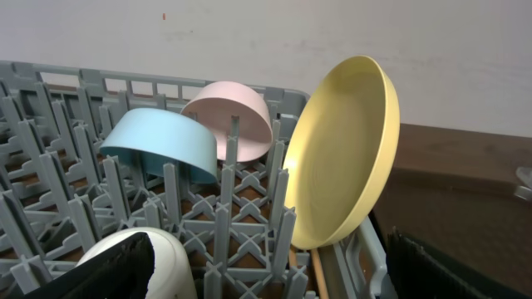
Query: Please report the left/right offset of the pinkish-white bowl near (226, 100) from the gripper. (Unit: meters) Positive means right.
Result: -0.047
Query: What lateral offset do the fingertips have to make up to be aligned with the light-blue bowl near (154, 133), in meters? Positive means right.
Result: -0.101
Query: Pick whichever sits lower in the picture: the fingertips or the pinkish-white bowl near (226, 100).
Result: the fingertips
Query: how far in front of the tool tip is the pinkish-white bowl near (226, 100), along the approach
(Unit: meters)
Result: 0.227
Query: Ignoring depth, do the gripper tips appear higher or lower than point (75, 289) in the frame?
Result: higher
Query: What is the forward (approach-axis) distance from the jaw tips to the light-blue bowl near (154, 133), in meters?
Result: 0.150
